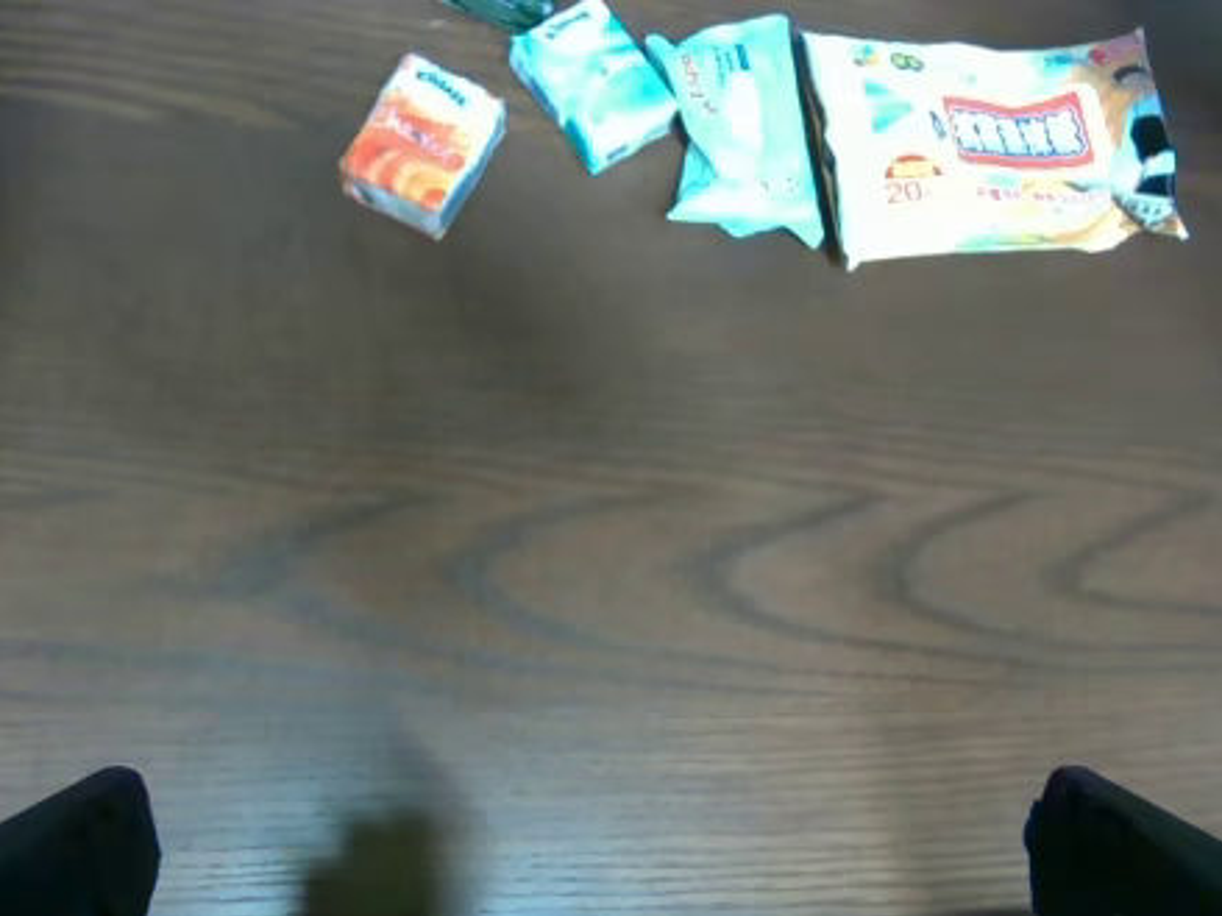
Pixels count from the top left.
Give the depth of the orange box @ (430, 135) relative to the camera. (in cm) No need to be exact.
~42 cm
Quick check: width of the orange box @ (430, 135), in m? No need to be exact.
~0.06 m
